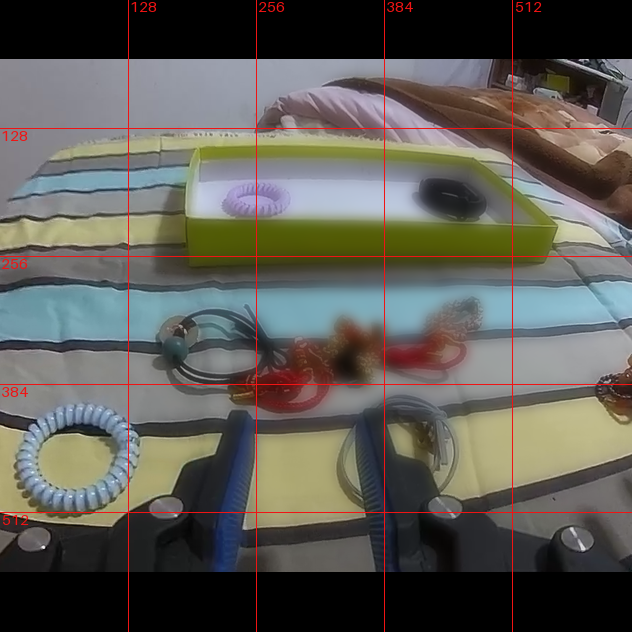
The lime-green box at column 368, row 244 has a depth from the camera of 28.4cm.
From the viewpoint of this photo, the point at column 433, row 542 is 7.4cm away.
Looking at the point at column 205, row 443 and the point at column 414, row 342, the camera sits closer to the point at column 205, row 443.
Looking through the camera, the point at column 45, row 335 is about 21.1cm away.
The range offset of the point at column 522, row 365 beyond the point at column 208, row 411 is 4.2cm.
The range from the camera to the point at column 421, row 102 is 72.6cm.
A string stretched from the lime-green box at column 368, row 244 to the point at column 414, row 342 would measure 7.7cm.
